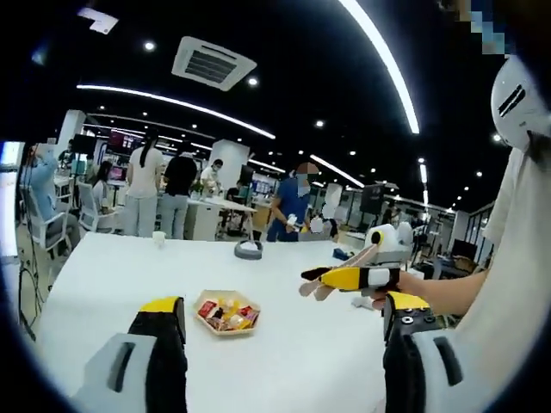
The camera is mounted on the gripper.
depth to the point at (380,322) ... 56.2 cm.
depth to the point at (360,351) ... 39.4 cm.
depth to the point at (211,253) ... 93.7 cm.
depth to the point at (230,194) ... 426.4 cm.
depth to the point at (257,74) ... 206.2 cm.
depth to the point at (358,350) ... 39.9 cm.
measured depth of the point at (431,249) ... 399.4 cm.
